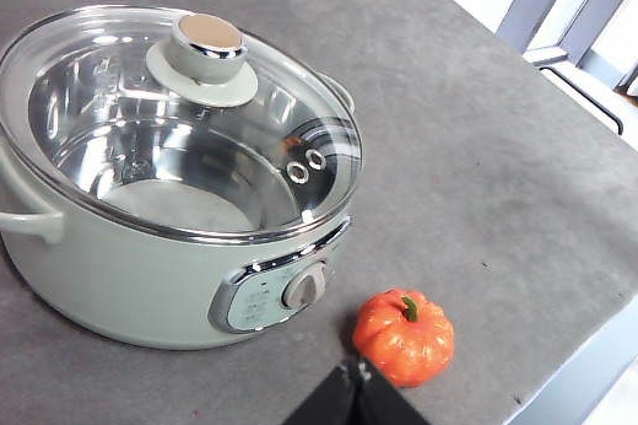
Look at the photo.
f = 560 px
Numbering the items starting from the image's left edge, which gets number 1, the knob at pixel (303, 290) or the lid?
The lid
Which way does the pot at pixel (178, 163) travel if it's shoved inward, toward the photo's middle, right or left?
Right
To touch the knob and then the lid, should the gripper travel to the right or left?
Left
